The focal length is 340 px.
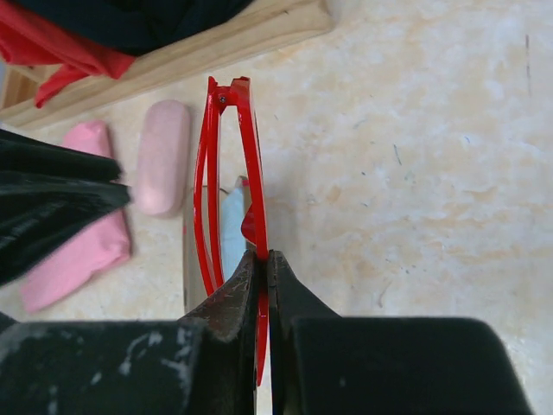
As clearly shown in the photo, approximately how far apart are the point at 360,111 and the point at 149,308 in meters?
0.345

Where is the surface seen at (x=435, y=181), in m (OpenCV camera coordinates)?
(0.155, -0.028, 0.329)

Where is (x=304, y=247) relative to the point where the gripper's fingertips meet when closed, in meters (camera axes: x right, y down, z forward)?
(0.034, 0.020, 0.214)

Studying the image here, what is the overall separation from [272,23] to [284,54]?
43 mm

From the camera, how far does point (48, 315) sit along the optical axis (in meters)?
0.479

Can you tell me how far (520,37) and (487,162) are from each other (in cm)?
13.4

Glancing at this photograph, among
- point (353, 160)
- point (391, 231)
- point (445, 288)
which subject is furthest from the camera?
point (353, 160)

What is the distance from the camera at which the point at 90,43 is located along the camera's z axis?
41.6 centimetres

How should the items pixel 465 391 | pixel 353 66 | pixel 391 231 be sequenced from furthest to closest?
1. pixel 353 66
2. pixel 391 231
3. pixel 465 391

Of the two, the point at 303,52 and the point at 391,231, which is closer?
the point at 391,231

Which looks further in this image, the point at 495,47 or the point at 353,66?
the point at 353,66

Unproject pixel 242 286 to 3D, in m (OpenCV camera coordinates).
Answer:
(-0.010, 0.022, 0.099)

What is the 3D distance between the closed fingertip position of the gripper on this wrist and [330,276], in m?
0.210

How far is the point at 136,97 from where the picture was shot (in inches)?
20.47

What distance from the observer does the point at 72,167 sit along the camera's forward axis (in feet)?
0.651

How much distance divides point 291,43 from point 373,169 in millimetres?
205

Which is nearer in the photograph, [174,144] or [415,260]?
[415,260]

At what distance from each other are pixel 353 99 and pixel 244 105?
0.311m

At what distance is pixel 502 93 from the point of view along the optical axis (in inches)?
12.80

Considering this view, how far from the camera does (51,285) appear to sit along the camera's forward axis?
0.468 meters

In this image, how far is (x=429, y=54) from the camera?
36.2 cm

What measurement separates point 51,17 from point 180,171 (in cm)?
21.0

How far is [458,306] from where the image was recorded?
0.297 metres

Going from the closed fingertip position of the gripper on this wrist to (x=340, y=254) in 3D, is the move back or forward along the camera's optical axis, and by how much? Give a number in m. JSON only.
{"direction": "forward", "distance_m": 0.198}

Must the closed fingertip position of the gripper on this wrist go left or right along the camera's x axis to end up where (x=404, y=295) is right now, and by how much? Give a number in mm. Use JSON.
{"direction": "right", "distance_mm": 124}

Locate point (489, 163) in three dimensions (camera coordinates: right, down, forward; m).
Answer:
(0.200, -0.044, 0.315)

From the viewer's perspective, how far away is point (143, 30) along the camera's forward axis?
0.438 meters
